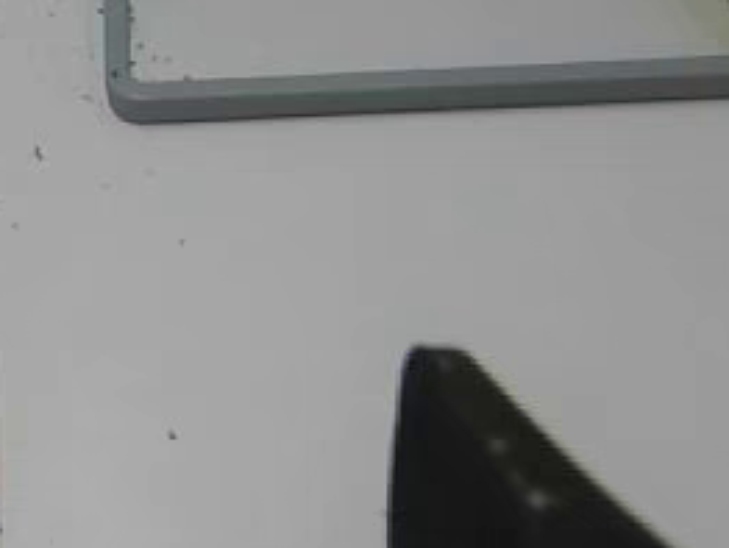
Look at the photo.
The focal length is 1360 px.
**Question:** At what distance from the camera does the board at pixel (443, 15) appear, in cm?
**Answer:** Its depth is about 42.8 centimeters.

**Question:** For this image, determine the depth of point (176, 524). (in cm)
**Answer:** I'd say 34.3 centimeters.

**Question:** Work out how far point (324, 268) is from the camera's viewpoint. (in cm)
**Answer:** Close to 38.3 centimeters.

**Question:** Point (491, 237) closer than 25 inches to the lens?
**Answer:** Yes

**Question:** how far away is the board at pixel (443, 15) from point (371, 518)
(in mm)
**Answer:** Roughly 162 millimeters.

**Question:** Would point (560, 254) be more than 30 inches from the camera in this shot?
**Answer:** No

